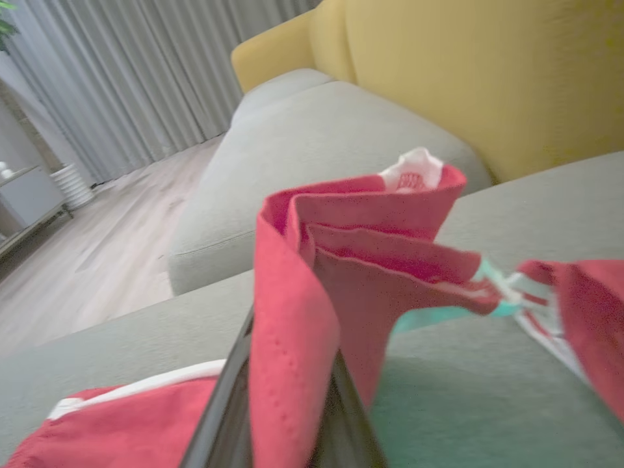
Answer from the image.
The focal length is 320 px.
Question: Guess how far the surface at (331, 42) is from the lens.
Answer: 60.6 inches

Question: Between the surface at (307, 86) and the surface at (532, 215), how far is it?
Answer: 56.7 inches

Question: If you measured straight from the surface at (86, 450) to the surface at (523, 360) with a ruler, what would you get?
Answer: 9.1 inches

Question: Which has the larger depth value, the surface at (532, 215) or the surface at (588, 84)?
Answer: the surface at (588, 84)

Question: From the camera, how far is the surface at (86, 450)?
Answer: 5.7 inches

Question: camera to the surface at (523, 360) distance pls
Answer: 6.5 inches

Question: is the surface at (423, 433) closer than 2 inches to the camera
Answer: no

